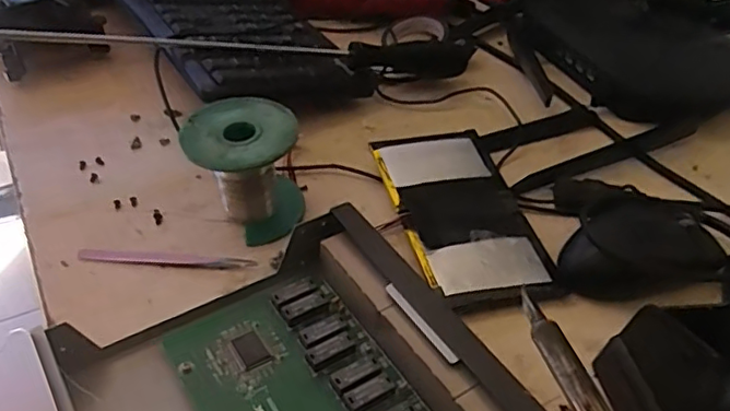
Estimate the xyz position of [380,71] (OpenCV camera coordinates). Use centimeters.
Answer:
(1.3, -11.2, 52.9)

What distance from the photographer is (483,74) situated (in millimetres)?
553

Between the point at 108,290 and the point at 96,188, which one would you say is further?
the point at 96,188

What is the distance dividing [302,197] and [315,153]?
0.042m

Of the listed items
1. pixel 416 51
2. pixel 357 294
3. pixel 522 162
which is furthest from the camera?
pixel 416 51

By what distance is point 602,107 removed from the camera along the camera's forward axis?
1.702 feet

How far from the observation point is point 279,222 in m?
0.406

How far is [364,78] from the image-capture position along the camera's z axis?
1.663 feet

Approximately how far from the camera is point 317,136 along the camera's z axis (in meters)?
0.473

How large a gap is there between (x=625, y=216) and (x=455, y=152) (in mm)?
121

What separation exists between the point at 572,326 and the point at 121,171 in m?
0.309

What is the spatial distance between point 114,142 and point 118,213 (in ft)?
0.247

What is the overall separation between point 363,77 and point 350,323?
23.4 centimetres

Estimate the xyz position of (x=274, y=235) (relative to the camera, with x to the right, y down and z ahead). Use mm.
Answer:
(-57, 19, 399)

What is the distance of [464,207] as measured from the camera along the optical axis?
40.9 centimetres

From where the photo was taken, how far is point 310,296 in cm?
34.5

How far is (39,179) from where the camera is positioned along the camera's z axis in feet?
1.370

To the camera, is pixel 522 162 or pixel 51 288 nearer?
pixel 51 288

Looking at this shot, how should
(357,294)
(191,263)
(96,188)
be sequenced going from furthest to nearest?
(96,188) → (191,263) → (357,294)

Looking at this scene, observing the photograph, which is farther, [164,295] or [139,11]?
[139,11]

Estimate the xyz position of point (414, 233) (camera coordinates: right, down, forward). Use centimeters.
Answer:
(3.1, 1.7, 39.2)

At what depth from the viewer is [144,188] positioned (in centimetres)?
41.9

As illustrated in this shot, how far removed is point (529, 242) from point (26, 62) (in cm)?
40.3
